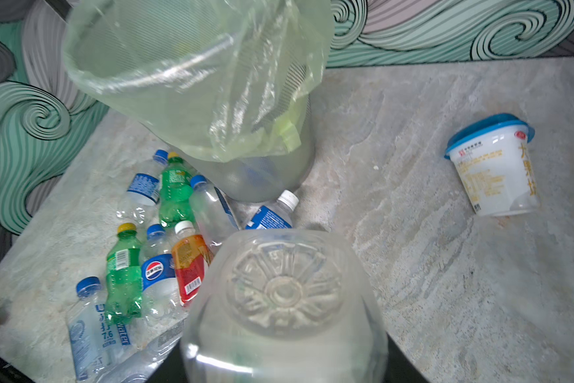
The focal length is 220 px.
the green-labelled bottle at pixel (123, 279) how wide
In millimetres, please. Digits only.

53

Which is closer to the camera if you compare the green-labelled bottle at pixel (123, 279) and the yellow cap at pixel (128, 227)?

green-labelled bottle

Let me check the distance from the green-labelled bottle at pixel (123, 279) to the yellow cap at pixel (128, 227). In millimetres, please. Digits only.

101

